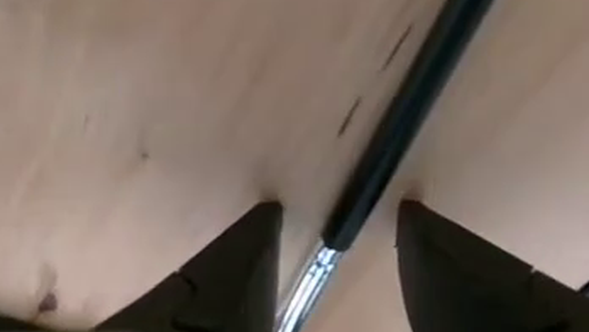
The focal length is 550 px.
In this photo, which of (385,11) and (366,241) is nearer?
(385,11)

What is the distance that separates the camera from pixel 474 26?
71mm

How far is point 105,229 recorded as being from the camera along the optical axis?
0.325 ft

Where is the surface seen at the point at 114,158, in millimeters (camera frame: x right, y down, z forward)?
(-29, -1, 88)

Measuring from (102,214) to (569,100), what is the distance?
0.255 ft

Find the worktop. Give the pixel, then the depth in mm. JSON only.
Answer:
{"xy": [49, 48], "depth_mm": 74}

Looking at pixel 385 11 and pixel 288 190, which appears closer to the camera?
pixel 385 11

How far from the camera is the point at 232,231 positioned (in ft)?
0.299

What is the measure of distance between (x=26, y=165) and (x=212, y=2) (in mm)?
45

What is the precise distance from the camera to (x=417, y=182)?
90 mm

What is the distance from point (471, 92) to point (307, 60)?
0.024m

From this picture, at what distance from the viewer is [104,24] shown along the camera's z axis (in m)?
0.071

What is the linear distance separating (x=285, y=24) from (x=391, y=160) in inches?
1.09

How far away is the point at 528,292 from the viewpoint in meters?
0.069

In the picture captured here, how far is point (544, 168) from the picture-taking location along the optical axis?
0.286ft

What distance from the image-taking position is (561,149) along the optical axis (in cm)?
8.5

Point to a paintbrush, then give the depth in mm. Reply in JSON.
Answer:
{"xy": [445, 29], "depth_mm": 72}

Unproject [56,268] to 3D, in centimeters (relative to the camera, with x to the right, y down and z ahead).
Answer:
(-4.6, 2.0, 10.7)

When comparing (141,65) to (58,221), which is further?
(58,221)
